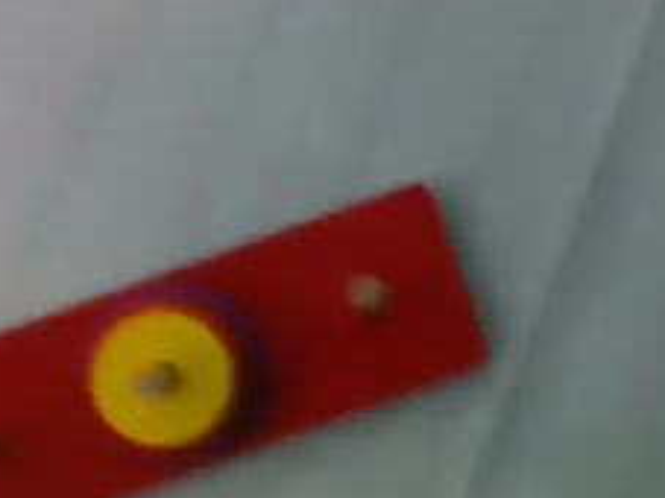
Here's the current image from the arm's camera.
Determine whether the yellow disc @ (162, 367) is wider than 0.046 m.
no
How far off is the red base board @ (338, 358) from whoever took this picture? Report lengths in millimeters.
328 mm
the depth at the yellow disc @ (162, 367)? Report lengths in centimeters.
32.0 cm
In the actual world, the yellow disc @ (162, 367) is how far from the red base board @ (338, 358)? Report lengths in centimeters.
4.3 cm
